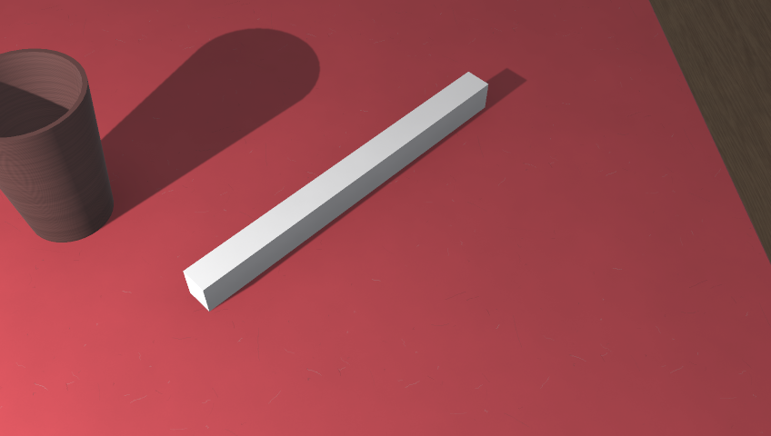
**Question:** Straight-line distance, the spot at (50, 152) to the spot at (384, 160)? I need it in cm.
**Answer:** 20.4 cm

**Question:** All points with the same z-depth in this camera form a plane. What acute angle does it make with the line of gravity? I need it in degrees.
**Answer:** 51 degrees

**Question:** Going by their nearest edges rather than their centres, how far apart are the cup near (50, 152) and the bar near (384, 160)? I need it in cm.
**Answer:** 7.9 cm

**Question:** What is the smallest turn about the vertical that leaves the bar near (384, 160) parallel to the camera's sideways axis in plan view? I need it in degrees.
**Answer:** 45 degrees

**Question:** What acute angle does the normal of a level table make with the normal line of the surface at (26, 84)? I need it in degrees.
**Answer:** 83 degrees

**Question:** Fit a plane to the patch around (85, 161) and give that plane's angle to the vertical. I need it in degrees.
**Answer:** 7 degrees

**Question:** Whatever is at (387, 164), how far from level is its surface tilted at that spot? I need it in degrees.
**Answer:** 90 degrees

